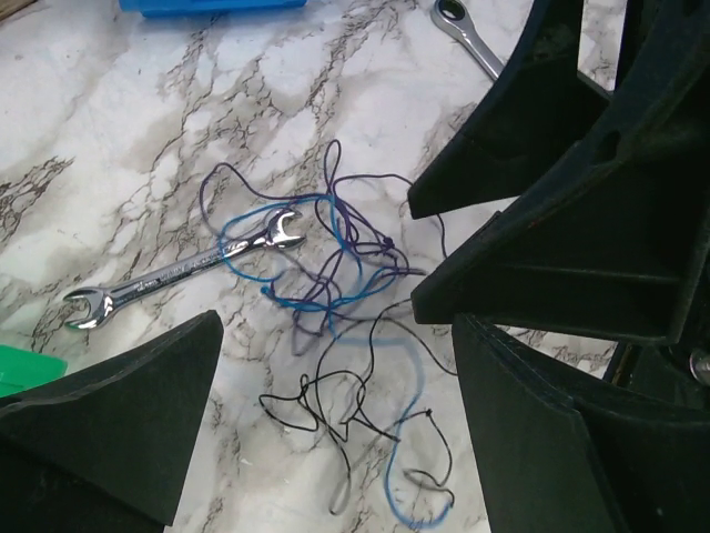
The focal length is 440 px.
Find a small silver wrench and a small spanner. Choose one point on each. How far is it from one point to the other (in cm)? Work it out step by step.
Small silver wrench: pixel (452, 19), depth ≈ 38.4 cm
Small spanner: pixel (104, 302), depth ≈ 24.7 cm
Offset across the image ≈ 33.3 cm
Depth offset = 38.4 − 24.7 = 13.7 cm
Total distance = √(offset across the image² + depth offset²) = √(33.3² + 13.7²) = 36.0 cm
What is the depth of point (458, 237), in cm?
32.7
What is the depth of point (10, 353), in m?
0.188
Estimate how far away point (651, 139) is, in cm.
9.8
